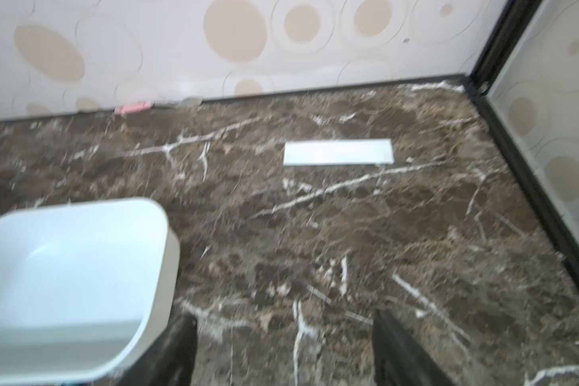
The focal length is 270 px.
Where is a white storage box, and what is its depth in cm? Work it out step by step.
Position in the image: (50, 305)
Endpoints: (32, 209), (44, 384)
Size in pixels = sqrt((44 - 32)**2 + (384 - 209)**2) = 175 px
True size ~ 18.5 cm
Depth = focal length * true size / size in pixels = 270 * 18.5 / 175 = 28.5 cm
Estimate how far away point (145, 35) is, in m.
0.449
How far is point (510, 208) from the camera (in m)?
0.326
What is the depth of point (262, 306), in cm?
29.6
